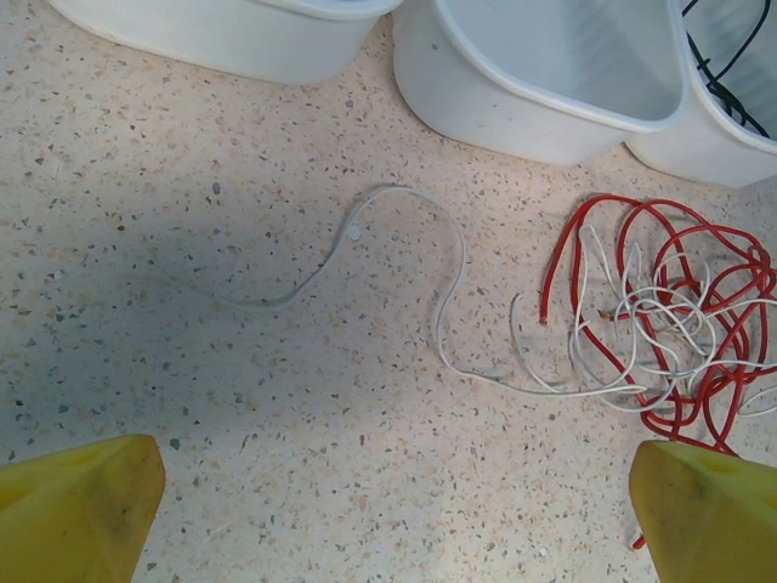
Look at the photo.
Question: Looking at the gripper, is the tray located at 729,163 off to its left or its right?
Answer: right

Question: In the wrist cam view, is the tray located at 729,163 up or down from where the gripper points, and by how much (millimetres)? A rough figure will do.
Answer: up 8

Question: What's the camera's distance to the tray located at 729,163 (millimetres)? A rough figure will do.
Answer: 304

